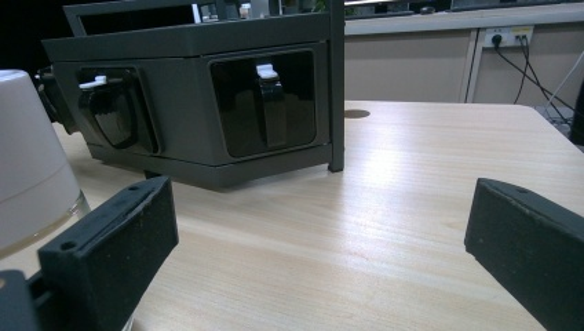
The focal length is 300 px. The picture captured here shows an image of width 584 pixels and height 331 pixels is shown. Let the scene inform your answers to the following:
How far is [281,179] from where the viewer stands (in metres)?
0.220

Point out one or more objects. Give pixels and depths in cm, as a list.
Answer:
- dark grey angled rack (207,104): 17.1 cm
- white-lidded jar (32,166): 7.1 cm

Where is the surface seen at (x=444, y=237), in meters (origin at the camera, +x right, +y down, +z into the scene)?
(0.077, 0.036, 0.149)

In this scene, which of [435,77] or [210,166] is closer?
[210,166]

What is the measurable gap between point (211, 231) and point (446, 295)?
118mm

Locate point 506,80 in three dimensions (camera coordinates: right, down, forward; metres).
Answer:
(1.016, -0.406, 1.399)

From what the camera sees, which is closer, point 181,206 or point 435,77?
point 181,206

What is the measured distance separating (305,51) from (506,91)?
64.19 inches

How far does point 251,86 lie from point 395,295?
13.0cm

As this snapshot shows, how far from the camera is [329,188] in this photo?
0.663ft

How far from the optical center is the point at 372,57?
5.710ft

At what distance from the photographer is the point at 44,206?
74 mm

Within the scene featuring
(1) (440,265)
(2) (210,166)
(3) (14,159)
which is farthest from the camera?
(2) (210,166)

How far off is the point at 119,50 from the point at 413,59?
1.754 meters

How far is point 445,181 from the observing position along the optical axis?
7.95 inches

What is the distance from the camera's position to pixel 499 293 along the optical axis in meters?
0.118

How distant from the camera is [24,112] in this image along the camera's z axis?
7.0 centimetres

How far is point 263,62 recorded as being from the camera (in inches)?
6.69
